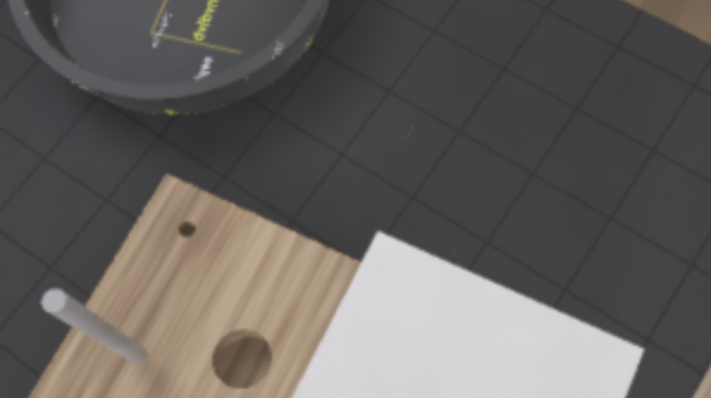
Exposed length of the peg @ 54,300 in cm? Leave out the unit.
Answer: 6
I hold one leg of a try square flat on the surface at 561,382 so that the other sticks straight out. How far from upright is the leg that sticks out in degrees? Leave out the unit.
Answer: 0
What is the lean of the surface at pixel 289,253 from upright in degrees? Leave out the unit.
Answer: 90
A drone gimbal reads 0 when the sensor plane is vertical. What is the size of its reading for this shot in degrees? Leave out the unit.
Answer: 68
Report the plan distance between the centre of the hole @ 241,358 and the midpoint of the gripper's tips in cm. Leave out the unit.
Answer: 5
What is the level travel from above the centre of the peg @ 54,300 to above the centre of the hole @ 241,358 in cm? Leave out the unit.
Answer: 3
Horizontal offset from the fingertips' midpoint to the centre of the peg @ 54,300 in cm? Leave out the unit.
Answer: 7
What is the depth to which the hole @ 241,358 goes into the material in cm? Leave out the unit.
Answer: 1
